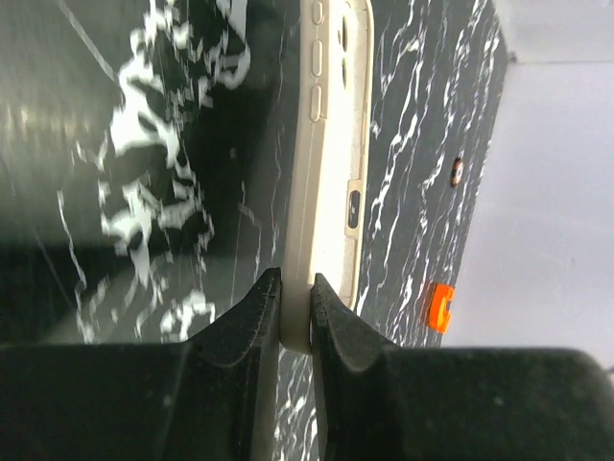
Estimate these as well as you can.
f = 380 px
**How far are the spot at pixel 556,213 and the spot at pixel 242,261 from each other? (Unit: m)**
0.588 m

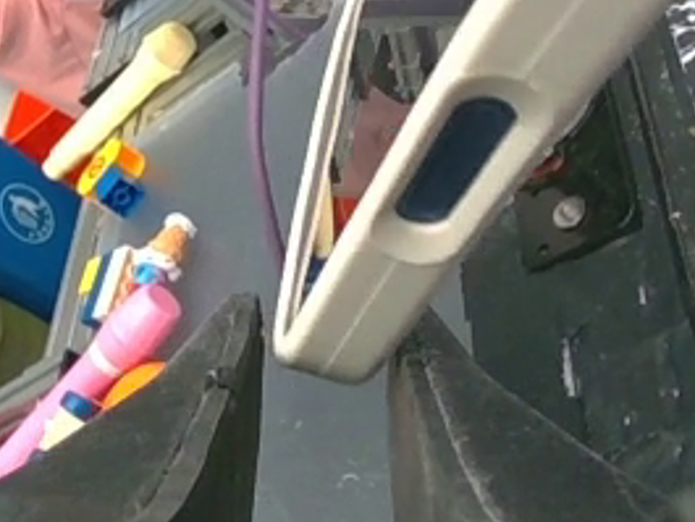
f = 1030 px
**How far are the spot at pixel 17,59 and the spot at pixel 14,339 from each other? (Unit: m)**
1.048 m

